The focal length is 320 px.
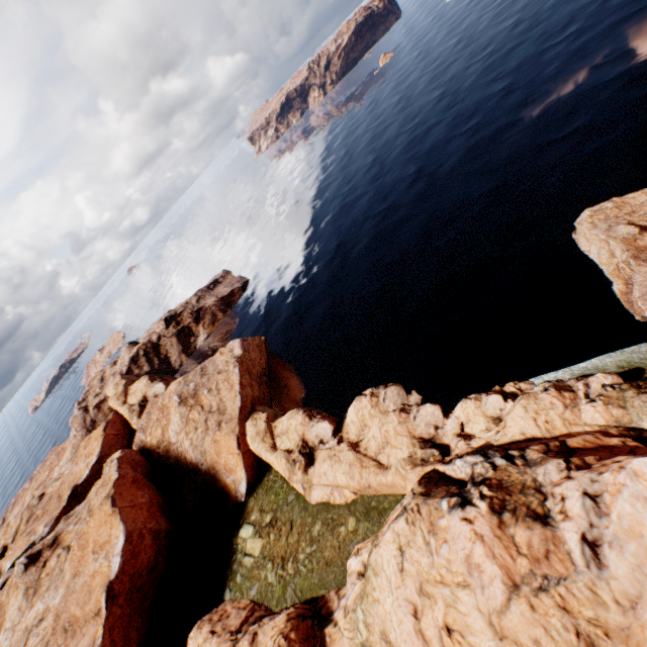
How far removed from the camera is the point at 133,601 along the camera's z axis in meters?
31.3

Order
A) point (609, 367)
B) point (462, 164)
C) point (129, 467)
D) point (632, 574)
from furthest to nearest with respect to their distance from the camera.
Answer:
point (462, 164), point (129, 467), point (609, 367), point (632, 574)

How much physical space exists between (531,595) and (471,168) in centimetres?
5192

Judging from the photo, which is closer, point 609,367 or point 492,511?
point 492,511

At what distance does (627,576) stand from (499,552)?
184 inches

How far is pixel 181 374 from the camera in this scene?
7669 cm

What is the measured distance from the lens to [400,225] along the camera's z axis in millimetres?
52906

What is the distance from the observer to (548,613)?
1377cm

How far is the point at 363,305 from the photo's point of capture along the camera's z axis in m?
47.2

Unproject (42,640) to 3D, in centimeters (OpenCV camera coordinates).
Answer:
(-2700, 3051, 3114)

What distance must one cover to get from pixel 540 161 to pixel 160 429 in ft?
222

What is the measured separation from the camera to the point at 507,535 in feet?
49.4

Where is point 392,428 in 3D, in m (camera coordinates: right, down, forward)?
(6.23, 9.42, 29.12)

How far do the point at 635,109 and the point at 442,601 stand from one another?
168 feet

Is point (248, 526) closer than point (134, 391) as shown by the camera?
Yes

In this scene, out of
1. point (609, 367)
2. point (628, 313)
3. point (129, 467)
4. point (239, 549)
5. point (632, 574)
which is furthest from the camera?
point (129, 467)

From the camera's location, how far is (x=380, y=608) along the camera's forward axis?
1745 cm

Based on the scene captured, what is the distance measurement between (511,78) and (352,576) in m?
76.6

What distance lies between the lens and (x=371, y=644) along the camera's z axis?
17.6 meters

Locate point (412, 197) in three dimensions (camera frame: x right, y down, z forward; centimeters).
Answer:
(1531, -2154, 5538)

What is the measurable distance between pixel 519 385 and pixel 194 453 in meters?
40.9

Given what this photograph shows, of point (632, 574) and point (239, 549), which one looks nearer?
point (632, 574)

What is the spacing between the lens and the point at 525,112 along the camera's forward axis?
48719mm
